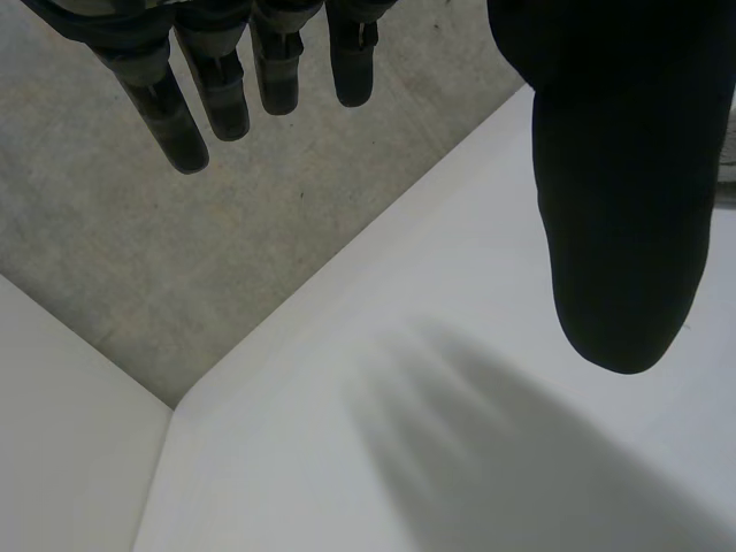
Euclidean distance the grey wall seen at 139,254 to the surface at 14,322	0.16 m
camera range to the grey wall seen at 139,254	0.62 m
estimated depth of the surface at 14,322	0.53 m
